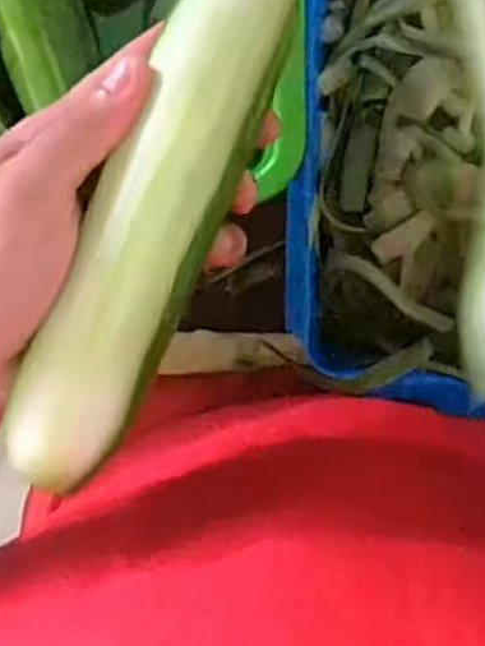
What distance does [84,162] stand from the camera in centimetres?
26.6

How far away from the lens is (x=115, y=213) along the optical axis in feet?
0.878

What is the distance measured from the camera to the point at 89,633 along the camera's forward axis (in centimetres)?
27.2

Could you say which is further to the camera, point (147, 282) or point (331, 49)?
point (331, 49)

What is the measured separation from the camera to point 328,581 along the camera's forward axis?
0.843 ft

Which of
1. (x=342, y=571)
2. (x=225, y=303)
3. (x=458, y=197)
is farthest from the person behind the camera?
(x=225, y=303)

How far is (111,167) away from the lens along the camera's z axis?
10.80 inches

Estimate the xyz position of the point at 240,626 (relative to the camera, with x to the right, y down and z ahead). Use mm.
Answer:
(1, 83, 251)

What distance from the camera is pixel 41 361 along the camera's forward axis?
0.277 meters

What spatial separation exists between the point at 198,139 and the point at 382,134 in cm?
17.6

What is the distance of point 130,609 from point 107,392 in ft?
0.213

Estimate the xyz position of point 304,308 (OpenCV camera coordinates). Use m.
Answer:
(0.031, -0.008, 0.410)

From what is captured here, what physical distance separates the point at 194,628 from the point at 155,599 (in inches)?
0.95

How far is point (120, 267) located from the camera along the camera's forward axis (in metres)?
0.268

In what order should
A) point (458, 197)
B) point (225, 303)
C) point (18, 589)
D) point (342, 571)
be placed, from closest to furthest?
point (342, 571) → point (18, 589) → point (458, 197) → point (225, 303)

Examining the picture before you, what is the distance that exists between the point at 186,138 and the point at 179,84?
0.019 metres

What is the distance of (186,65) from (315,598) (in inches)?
6.65

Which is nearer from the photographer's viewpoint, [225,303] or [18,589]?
[18,589]

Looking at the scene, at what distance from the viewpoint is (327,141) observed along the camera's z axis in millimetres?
428

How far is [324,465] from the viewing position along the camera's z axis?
0.336 m

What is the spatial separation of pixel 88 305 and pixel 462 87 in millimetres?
240

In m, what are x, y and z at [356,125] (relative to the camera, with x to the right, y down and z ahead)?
(0.061, -0.108, 0.435)

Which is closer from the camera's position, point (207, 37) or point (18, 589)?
point (207, 37)
